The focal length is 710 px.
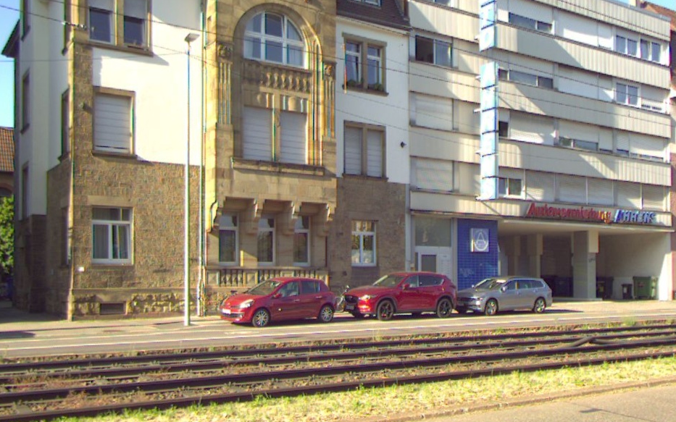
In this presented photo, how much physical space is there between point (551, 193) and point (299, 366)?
29164 mm

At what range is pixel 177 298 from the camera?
2552 centimetres

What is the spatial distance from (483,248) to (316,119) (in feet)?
36.6

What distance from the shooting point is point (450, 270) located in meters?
33.0

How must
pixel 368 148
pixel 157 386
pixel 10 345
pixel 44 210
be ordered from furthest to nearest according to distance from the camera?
pixel 368 148 > pixel 44 210 > pixel 10 345 > pixel 157 386

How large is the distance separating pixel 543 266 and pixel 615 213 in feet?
33.9

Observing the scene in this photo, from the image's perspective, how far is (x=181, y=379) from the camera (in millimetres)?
9349

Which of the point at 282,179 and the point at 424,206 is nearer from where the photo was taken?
the point at 282,179

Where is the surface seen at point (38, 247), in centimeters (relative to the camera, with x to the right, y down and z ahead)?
(-1146, 135, 2727)

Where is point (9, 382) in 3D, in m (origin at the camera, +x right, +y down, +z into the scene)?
(-4.19, 2.10, 8.96)

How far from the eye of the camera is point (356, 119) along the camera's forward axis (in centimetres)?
3048

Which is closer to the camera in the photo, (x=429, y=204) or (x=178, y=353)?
(x=178, y=353)

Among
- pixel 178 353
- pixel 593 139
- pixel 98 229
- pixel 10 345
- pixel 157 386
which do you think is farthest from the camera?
pixel 593 139

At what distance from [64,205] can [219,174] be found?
18.3ft

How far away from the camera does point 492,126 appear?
134 ft

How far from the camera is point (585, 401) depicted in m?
7.38

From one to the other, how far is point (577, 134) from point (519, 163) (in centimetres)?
490

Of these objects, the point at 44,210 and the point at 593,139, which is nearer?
the point at 44,210

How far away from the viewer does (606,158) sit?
129 ft

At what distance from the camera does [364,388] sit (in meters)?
7.83

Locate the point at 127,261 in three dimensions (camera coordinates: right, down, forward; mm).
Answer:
(-7304, 1698, 24637)

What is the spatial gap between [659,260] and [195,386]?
39.0 meters

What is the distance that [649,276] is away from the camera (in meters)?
42.2
